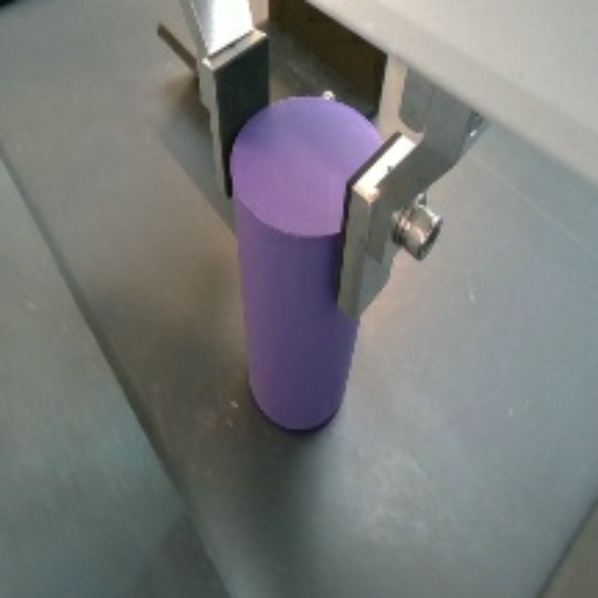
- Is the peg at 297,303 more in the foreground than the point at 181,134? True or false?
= true
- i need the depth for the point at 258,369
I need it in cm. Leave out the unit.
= 18.7
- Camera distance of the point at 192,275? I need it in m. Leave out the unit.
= 0.246
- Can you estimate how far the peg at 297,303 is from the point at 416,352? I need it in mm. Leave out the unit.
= 107
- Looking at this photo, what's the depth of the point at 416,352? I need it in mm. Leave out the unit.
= 230
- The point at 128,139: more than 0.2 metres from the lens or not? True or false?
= true
